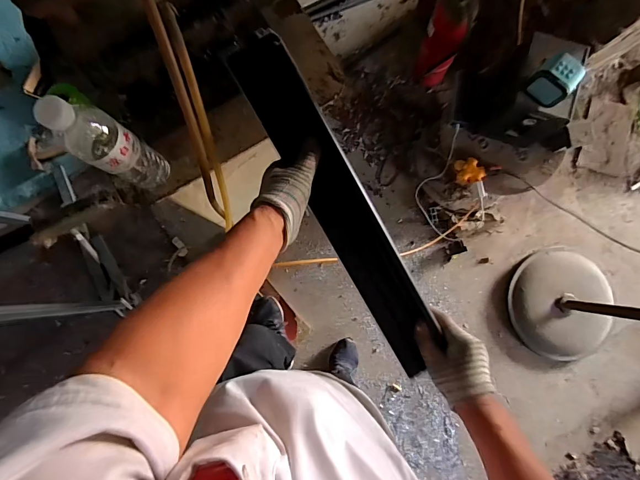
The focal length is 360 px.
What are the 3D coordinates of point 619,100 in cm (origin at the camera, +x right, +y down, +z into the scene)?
(121.5, -56.4, 145.3)

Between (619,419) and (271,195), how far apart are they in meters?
1.690

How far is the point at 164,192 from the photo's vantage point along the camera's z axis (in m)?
0.579

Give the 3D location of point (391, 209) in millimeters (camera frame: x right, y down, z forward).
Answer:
(294, -126, 1475)

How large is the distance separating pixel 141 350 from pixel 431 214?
1238 millimetres

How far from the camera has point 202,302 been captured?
0.305m

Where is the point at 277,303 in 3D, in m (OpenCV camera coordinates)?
(-0.159, 0.238, 1.337)

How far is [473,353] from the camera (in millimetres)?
480

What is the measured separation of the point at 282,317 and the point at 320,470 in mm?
1052

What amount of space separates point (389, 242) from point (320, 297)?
90.0 centimetres

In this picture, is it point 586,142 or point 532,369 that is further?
point 532,369

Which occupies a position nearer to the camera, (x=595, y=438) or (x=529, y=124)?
(x=529, y=124)

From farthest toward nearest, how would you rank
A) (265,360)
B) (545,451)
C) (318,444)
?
(545,451)
(265,360)
(318,444)

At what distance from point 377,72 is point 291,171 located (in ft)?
3.975

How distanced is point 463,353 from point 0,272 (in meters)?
1.778

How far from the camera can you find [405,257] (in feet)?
4.734

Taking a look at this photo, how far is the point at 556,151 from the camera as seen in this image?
41.64 inches

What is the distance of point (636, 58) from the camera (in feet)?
4.865

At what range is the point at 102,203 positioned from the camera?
0.548 metres

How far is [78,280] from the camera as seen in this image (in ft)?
4.491

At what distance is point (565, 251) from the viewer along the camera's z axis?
145.3cm

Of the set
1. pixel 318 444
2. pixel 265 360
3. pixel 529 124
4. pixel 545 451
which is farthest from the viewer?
pixel 545 451

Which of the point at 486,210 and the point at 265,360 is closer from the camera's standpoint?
the point at 265,360
